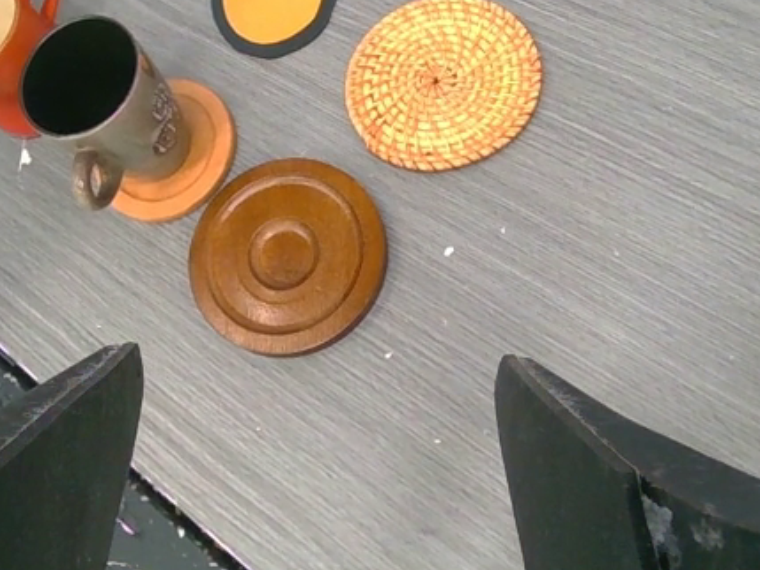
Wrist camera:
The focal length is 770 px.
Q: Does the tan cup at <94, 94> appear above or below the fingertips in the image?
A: above
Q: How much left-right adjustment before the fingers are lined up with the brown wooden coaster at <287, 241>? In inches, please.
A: 0.7 in to the left
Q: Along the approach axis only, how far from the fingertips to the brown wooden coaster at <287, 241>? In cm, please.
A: 19.9 cm
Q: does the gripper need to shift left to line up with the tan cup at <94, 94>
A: yes
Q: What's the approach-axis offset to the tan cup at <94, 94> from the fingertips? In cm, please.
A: 25.8 cm
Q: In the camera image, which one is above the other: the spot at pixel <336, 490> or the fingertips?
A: the fingertips
